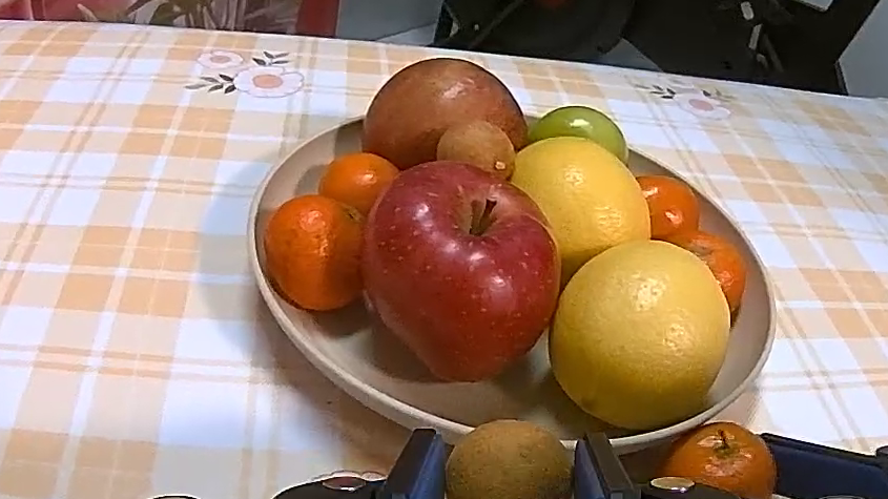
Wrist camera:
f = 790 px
From a fixed spot the same distance from both, which of the small brown round fruit seen at (511,470) or the red apple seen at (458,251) would need more zoom to fill the frame?
The small brown round fruit
Turn the image a quarter turn anticlockwise: which of the small brown round fruit seen at (511,470) or the red apple is then nearer the left-hand edge?
The red apple
Which of the small brown round fruit seen at (511,470) or the red apple would throw a shadow covering less area if both stood equally far from a single light?
The small brown round fruit
If the camera focused exactly on the red apple, would the small brown round fruit seen at (511,470) be blurred because it lies in front of the focus or behind the focus?
In front of the focus
